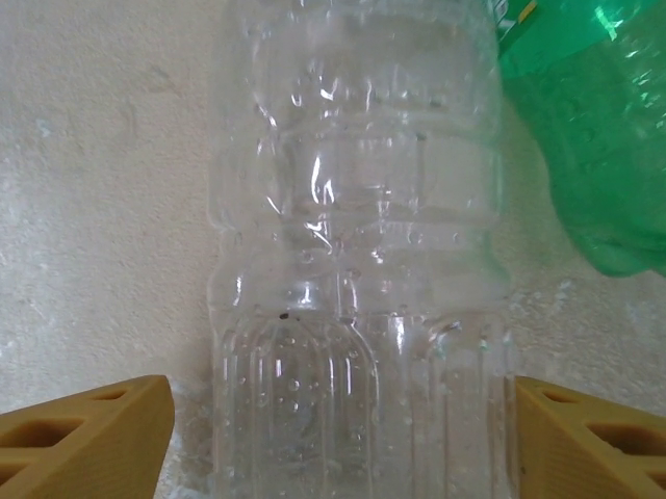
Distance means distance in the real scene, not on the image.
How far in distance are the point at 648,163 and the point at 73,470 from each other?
12.9cm

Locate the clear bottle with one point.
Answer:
(354,261)

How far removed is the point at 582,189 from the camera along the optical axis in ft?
0.36

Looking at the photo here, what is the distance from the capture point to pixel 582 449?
63mm

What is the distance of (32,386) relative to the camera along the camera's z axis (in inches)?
4.43

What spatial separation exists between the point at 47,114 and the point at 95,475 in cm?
10.2

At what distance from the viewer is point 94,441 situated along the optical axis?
65mm

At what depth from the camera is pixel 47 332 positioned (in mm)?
114

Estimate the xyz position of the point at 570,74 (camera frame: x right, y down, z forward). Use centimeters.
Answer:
(5.8, -4.2, 9.8)

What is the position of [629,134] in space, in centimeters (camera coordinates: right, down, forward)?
(7.0, -2.6, 9.5)

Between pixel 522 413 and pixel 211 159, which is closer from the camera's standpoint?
pixel 522 413

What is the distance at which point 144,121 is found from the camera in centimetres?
12.1

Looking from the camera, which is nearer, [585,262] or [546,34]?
[546,34]

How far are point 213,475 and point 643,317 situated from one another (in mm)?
144

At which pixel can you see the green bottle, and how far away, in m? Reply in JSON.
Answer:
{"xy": [593, 136], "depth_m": 0.101}

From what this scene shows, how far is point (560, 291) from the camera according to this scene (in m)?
0.13

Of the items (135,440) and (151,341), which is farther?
(151,341)

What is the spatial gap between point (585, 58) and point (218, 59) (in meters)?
0.10

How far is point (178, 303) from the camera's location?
0.388ft
